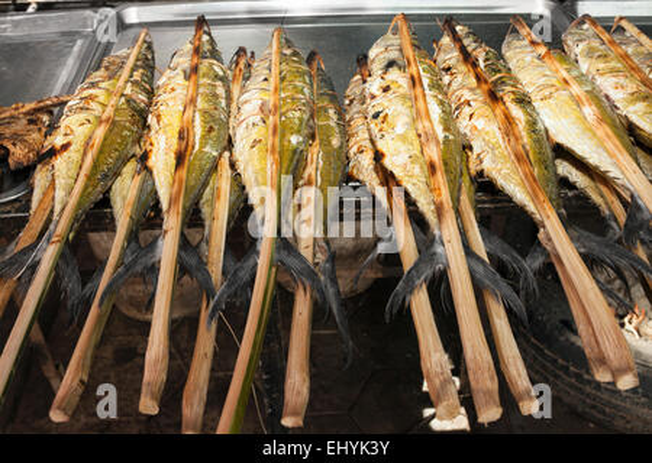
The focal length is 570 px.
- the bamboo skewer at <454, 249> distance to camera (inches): 21
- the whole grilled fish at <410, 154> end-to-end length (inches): 13
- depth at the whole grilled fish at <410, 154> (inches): 24
